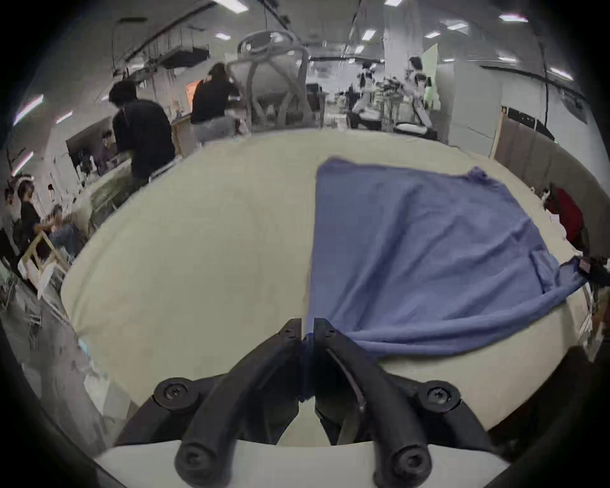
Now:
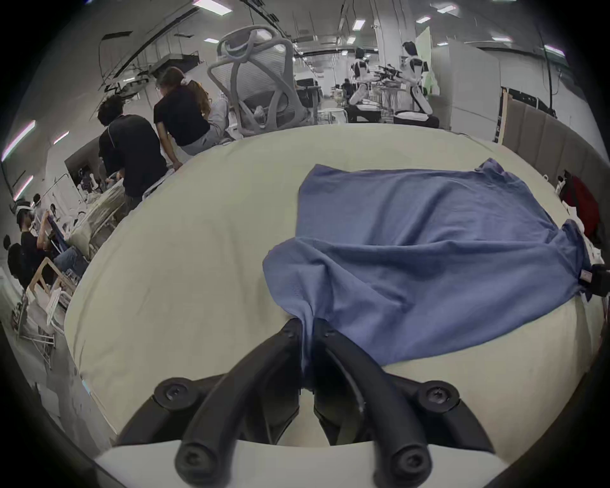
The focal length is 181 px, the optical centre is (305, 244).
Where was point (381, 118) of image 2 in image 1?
[381, 127]
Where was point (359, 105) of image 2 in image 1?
[361, 113]
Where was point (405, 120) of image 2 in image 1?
[405, 131]
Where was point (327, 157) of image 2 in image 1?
[336, 155]
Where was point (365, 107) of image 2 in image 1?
[367, 115]
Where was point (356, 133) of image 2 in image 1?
[359, 138]
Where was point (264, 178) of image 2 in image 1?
[281, 167]
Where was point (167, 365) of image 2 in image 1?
[197, 306]
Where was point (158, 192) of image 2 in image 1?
[167, 175]
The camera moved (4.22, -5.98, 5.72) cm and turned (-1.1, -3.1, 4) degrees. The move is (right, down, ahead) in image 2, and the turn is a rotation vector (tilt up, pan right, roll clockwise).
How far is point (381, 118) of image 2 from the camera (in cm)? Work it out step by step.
Match in image 1: (381, 127)
Lens distortion: too large to triangulate
Depth by eye ≈ 266.4 cm
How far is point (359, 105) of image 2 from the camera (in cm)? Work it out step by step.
Match in image 1: (361, 113)
Lens distortion: too large to triangulate
Depth by eye ≈ 260.8 cm
